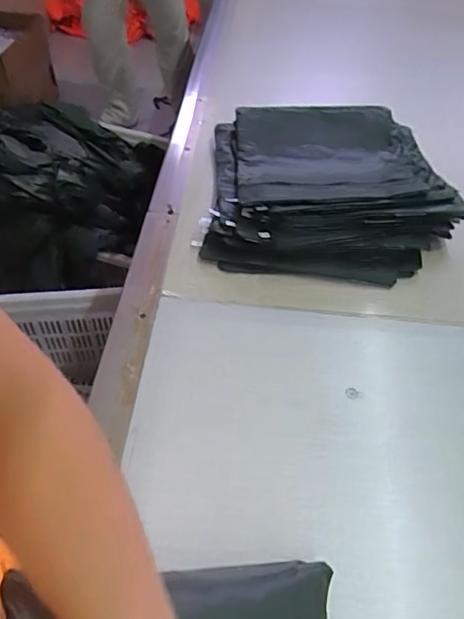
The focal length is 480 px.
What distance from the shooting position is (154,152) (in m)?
1.574

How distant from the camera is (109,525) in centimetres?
27.2

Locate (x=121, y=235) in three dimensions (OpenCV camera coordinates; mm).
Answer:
(-288, -192, 1272)

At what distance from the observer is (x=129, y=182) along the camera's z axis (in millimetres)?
1373

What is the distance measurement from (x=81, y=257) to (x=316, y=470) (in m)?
0.928

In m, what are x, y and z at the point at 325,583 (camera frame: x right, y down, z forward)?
(0.074, 0.215, 0.377)

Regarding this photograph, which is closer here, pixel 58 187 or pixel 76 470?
pixel 76 470

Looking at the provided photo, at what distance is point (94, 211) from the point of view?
1.248 metres

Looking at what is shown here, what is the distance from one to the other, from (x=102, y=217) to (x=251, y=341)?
0.808 metres

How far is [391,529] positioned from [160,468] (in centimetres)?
22.6

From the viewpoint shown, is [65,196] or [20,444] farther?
[65,196]

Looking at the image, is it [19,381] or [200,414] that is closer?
[19,381]

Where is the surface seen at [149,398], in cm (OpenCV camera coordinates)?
(-9.0, 9.6, 52.7)

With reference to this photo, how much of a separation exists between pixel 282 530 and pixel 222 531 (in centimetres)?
5.6

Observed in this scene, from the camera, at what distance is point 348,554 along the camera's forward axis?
1.397 ft

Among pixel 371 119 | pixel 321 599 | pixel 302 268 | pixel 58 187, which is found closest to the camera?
pixel 321 599

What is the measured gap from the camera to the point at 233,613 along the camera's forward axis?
0.346m

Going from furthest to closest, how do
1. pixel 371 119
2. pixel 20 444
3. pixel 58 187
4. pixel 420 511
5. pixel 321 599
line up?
1. pixel 58 187
2. pixel 371 119
3. pixel 420 511
4. pixel 321 599
5. pixel 20 444

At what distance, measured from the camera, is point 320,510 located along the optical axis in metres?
0.455

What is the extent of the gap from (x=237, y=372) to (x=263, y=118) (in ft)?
1.574

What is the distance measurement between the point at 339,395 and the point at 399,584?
190mm

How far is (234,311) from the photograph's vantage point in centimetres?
60.8

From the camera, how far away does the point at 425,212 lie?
0.662 meters
